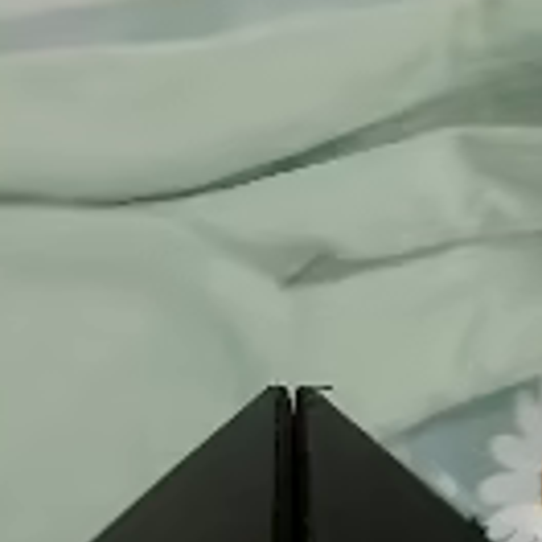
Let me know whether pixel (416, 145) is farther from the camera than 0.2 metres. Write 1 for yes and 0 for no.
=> 1
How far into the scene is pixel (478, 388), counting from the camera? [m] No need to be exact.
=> Approximately 0.41 metres
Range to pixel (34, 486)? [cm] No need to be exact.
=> Approximately 30 centimetres
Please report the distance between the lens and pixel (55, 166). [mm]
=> Approximately 285 millimetres
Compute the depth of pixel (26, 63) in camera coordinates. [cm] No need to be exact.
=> Approximately 27 centimetres
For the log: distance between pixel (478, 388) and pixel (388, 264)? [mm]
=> Approximately 77 millimetres
